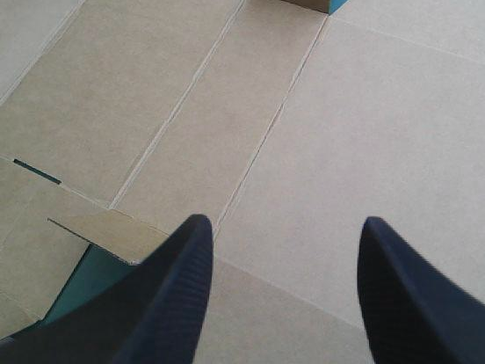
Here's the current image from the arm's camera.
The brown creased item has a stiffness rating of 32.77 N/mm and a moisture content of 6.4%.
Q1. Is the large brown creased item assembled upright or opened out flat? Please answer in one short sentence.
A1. The large brown creased item is opened out flat.

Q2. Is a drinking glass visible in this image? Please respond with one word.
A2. No

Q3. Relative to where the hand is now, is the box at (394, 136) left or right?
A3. I'm going with right.

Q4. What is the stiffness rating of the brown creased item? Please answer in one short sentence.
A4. The stiffness rating of the brown creased item is 32.77 N/mm.

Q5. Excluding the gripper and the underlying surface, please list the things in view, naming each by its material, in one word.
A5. Cardboard

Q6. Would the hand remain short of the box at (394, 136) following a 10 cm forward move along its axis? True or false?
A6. True

